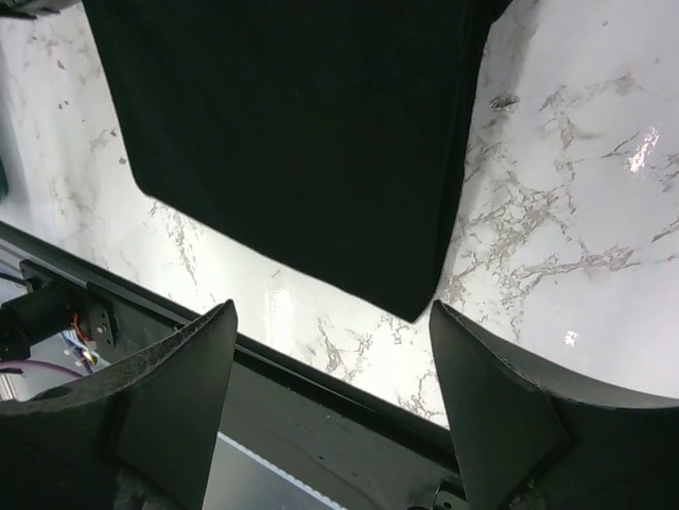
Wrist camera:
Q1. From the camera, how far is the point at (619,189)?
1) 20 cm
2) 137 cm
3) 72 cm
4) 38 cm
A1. 1

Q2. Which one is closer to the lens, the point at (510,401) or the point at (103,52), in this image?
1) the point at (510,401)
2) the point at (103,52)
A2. 1

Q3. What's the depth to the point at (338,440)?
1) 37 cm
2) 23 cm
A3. 1

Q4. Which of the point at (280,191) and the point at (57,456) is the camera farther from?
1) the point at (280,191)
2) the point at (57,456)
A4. 1

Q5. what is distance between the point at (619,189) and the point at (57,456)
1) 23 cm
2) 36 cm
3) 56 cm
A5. 1

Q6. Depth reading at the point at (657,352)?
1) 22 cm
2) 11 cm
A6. 1

